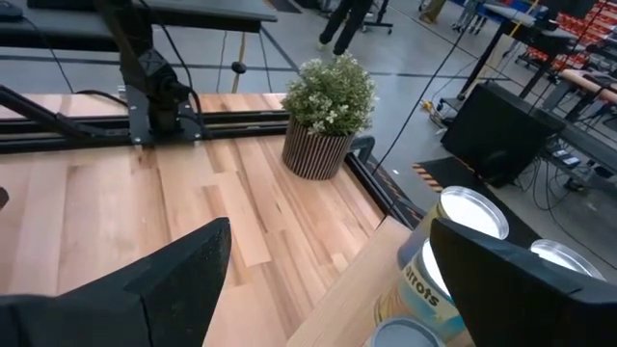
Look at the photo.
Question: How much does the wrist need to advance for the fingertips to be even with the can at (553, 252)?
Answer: 145mm

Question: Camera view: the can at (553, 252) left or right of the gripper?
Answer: Right

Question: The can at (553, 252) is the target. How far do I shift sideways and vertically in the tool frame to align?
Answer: 217mm to the right / 110mm down

